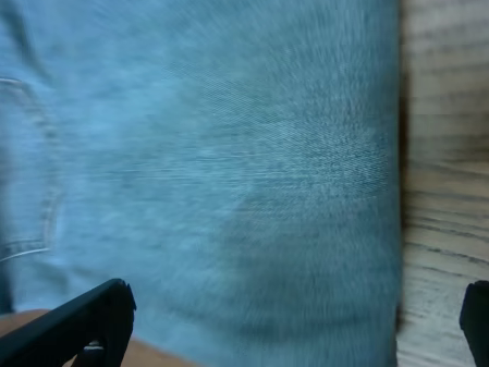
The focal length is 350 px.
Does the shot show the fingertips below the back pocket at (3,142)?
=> yes
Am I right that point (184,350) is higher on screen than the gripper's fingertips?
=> no
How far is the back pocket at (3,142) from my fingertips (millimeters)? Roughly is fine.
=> 274
